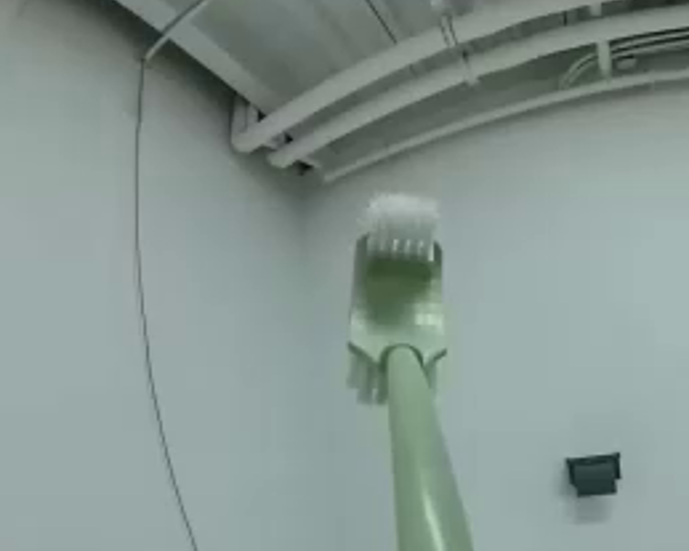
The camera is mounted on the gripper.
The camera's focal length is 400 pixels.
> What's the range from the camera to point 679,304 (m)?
1.13m
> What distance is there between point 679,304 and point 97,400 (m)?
1.82m
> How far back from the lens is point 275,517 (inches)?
50in
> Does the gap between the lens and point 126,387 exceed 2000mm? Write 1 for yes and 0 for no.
0
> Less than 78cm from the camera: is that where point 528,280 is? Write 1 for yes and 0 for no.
0
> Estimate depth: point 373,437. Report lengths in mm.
1532mm
